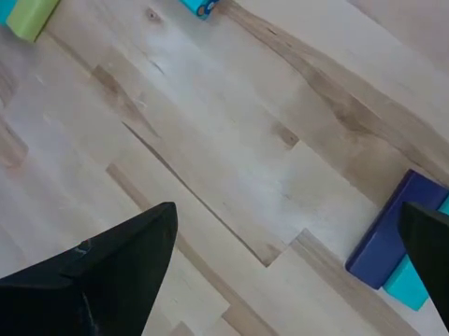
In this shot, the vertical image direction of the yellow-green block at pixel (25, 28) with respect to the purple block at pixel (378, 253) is up.
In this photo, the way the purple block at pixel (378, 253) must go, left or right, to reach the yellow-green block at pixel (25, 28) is left.
